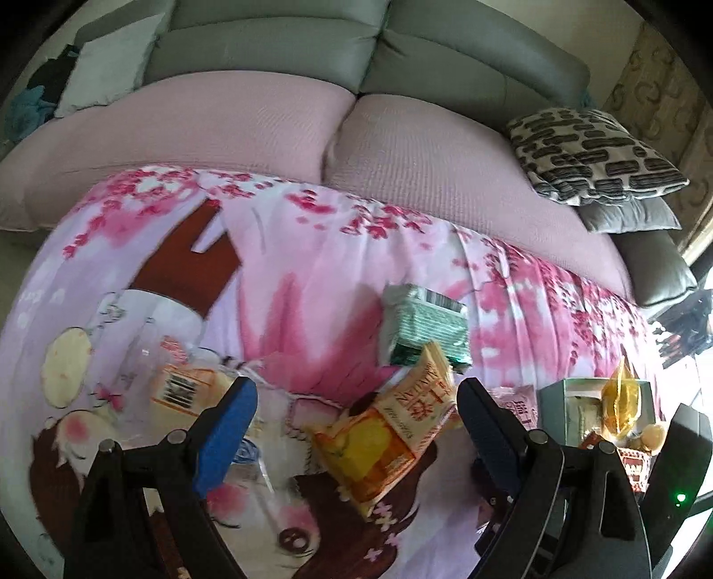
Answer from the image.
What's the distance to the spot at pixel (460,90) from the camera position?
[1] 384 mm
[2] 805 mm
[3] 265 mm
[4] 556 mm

4

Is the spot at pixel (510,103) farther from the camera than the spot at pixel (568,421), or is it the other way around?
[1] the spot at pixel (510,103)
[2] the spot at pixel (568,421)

1

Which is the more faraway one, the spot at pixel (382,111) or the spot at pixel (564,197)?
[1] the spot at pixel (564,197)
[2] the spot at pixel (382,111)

2

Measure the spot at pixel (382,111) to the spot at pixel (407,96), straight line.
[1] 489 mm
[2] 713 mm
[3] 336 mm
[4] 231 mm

4

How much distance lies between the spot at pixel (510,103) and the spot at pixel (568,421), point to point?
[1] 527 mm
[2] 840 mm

2

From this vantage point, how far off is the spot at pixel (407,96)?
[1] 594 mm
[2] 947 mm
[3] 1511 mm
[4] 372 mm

1

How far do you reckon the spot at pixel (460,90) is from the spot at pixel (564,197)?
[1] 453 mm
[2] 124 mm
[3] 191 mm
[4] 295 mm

1

